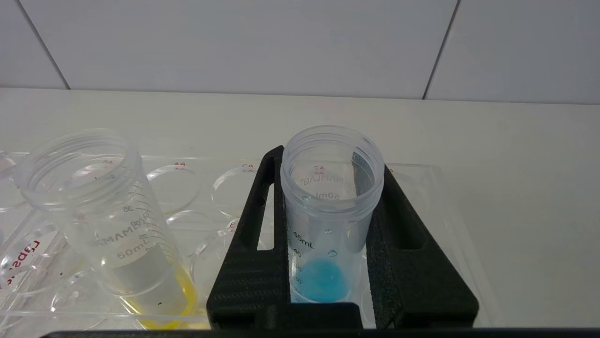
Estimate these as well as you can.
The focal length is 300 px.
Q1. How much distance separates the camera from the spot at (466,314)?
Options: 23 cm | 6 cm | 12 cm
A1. 6 cm

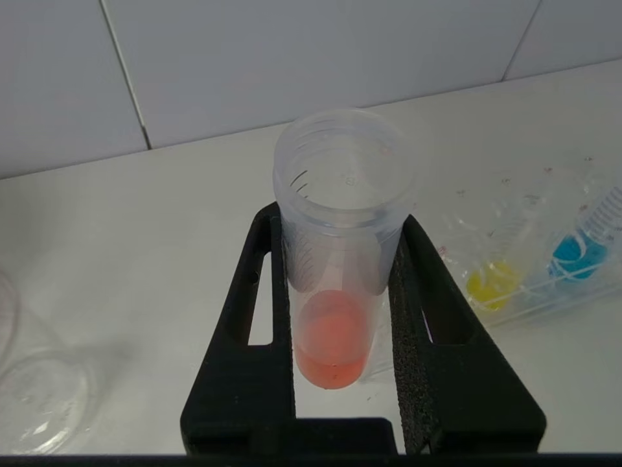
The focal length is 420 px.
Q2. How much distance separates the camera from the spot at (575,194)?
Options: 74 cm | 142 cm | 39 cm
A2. 39 cm

